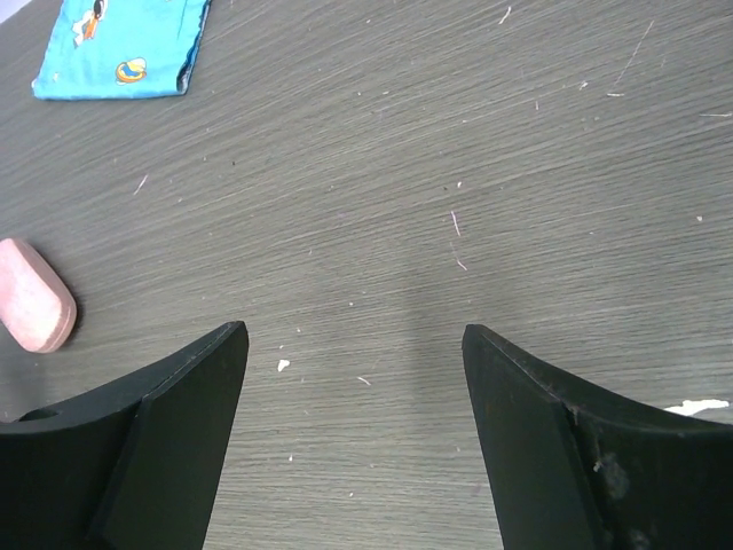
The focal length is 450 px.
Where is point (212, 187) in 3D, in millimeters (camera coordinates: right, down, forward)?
(-125, -79, 380)

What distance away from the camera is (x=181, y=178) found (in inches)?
15.75

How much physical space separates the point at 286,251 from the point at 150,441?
0.255 metres

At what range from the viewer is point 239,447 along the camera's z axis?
32.4 centimetres

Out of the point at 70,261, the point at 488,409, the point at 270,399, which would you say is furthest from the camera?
the point at 70,261

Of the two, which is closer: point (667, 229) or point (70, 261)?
point (667, 229)

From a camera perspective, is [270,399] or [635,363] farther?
[270,399]

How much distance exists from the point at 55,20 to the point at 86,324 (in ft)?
1.342

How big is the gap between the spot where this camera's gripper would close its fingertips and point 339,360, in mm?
153

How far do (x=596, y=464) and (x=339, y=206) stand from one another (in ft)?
0.875

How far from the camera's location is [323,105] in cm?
33.8

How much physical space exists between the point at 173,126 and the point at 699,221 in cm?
41.0

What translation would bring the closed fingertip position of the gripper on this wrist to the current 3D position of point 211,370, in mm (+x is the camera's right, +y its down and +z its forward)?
(-36, 6, -33)

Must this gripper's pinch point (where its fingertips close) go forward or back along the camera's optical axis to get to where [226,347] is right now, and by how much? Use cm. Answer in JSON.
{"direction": "back", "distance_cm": 1.9}

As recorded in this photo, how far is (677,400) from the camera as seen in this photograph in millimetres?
211

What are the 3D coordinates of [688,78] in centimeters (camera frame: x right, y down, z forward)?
(17.0, -10.4, 23.0)

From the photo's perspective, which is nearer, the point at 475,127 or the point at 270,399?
the point at 475,127

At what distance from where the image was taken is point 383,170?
1.002 feet

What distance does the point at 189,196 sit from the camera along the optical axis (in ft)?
1.284

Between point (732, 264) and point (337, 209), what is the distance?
0.735 feet

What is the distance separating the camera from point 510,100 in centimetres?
27.2

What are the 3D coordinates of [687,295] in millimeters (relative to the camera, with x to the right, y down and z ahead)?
(159, 7, 216)

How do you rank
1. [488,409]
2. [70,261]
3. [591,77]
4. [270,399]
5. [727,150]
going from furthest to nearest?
[70,261] → [270,399] → [591,77] → [727,150] → [488,409]

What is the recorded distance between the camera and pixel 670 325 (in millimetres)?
217

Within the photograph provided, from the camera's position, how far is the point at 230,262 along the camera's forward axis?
356mm

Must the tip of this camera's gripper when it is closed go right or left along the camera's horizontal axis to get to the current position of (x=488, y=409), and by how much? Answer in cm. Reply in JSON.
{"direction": "right", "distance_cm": 3.7}

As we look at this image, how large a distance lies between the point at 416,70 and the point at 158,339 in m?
0.295
